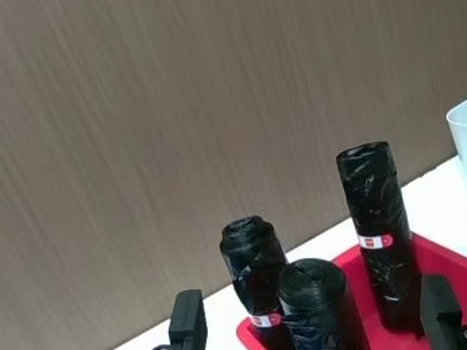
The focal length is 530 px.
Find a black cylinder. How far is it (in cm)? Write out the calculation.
Location: (367, 172)
Edges: (361, 245), (410, 233)
Size in the image = sqrt((410 - 361)^2 + (245 - 233)^2) = 50 px
Physical size: about 4.2 cm
Depth = focal length * physical size / size in the image = 530 * 4.2 / 50 = 44.5 cm
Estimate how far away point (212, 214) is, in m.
0.592
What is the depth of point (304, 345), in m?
0.301
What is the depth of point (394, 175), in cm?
44.2
